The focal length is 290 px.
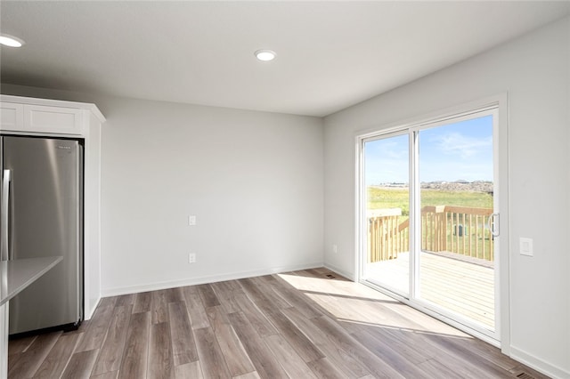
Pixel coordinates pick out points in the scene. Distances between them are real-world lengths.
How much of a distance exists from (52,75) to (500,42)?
4.08 meters

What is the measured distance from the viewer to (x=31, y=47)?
2336 mm

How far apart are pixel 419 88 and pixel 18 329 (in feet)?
14.7

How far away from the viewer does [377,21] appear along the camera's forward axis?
1982mm

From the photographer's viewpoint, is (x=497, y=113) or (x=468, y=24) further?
(x=497, y=113)

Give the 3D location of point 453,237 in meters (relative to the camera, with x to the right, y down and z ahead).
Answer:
(1.68, 0.48, 2.88)

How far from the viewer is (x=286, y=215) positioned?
462 cm

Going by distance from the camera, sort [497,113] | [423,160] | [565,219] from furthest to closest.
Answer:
[423,160], [497,113], [565,219]

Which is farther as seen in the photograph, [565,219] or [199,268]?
[199,268]

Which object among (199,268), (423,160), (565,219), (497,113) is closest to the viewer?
(565,219)

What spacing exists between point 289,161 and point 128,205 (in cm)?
237

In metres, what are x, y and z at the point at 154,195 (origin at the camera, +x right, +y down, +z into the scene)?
(-1.72, 0.08, 3.81)

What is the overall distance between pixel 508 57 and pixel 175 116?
3625 mm

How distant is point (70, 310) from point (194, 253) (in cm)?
150

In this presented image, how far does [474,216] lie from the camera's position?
105 inches

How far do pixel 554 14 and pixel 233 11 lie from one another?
83.0 inches

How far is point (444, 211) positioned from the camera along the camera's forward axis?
298 centimetres

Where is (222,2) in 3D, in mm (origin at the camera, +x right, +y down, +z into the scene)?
(-382, -1142, 1764)

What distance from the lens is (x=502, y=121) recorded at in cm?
231

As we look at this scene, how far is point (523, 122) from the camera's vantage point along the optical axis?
219 centimetres

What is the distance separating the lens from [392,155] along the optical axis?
362 cm

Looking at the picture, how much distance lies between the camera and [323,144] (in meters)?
4.86

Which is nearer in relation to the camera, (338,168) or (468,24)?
(468,24)
